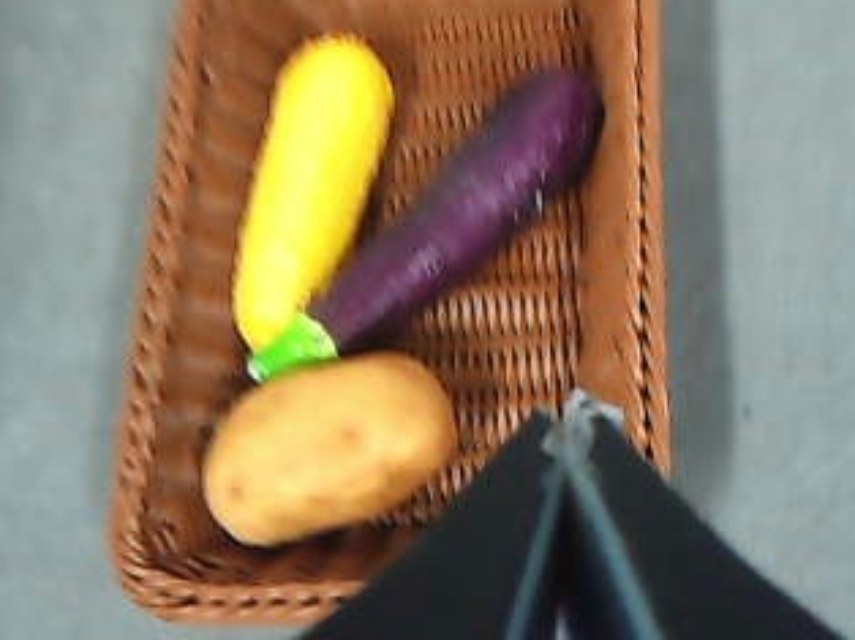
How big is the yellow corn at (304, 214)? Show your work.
Physical size ≈ 12.1 cm
Opposite edges: (275, 333), (349, 40)
Size in pixels = sqrt((349 - 275)^2 + (333 - 40)^2) = 302 px
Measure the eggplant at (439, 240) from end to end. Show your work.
Physical size ≈ 14.5 cm
Opposite edges: (323, 360), (591, 86)
Size in pixels = sqrt((591 - 323)^2 + (360 - 86)^2) = 383 px
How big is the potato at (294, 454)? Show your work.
Physical size ≈ 8.4 cm
Opposite edges: (206, 479), (450, 412)
Size in pixels = sqrt((450 - 206)^2 + (479 - 412)^2) = 253 px
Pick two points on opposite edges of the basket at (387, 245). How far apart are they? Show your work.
Physical size ≈ 18.5 cm
Opposite edges: (147, 251), (661, 239)
Size in pixels = sqrt((661 - 147)^2 + (251 - 239)^2) = 514 px
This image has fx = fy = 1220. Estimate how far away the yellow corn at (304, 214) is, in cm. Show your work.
Depth = focal length * physical size / size in pixels = 1220 * 12.1 / 302 = 48.9 cm
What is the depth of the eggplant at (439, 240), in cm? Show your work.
Depth = focal length * physical size / size in pixels = 1220 * 14.5 / 383 = 46.2 cm
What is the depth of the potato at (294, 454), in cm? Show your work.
Depth = focal length * physical size / size in pixels = 1220 * 8.4 / 253 = 40.5 cm
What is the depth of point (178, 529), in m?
0.424
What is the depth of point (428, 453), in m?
0.424
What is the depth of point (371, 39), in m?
0.537
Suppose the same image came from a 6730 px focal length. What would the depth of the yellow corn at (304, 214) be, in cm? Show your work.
Depth = focal length * physical size / size in pixels = 6730 * 12.1 / 302 = 269.6 cm
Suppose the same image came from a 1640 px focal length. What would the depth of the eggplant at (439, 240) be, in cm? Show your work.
Depth = focal length * physical size / size in pixels = 1640 * 14.5 / 383 = 62.1 cm
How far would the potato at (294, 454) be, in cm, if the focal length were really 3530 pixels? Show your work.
Depth = focal length * physical size / size in pixels = 3530 * 8.4 / 253 = 117.2 cm
